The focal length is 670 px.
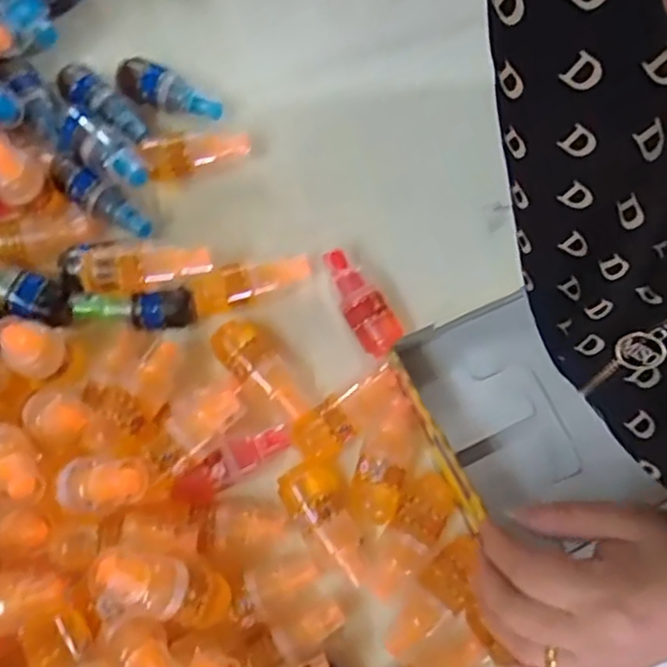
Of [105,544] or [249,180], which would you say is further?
[249,180]

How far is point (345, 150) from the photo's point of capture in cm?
49.7

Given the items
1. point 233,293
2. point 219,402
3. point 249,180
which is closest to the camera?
point 219,402

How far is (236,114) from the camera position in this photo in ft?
1.627

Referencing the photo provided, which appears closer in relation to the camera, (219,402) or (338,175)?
(219,402)

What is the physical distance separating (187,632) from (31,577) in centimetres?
9.0

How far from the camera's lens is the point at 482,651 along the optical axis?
395mm

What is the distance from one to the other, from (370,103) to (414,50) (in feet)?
0.178

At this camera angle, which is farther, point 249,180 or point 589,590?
point 249,180

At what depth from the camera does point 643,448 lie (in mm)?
314

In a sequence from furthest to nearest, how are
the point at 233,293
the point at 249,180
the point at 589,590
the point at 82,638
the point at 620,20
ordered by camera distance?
the point at 249,180
the point at 233,293
the point at 82,638
the point at 589,590
the point at 620,20

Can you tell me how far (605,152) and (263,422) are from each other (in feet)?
0.889

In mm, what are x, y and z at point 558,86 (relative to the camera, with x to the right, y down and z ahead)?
(75, -82, 223)

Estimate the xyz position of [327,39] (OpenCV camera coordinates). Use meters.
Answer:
(-0.004, -0.226, 0.515)

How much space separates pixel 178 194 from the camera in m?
0.469

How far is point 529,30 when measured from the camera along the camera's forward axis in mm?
209

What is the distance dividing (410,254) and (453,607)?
232mm

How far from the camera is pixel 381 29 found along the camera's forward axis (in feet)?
1.684

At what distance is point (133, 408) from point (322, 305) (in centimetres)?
14.5

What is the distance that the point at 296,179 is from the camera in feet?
1.609

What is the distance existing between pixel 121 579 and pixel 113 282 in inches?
6.86

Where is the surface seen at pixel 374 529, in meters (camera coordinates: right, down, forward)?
(0.025, 0.121, 0.413)

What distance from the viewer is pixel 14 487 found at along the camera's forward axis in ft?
1.180
